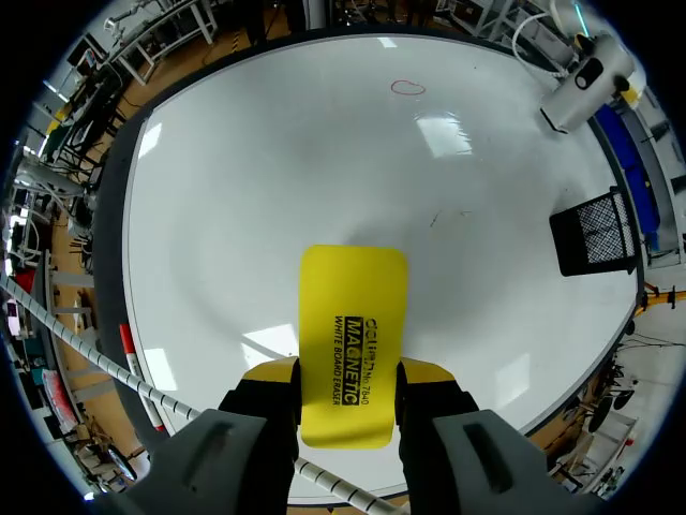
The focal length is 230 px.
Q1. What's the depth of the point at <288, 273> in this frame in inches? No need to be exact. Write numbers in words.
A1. Seven inches

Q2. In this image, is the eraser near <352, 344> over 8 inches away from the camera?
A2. No

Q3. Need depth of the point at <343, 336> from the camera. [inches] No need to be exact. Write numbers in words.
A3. Four inches

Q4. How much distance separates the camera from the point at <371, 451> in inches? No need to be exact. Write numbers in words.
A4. Six inches

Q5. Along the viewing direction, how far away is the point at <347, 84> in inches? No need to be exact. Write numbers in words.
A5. Eight inches

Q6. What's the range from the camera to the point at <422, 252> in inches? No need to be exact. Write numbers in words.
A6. Seven inches

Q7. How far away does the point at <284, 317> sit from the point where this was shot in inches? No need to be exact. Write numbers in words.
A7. Seven inches

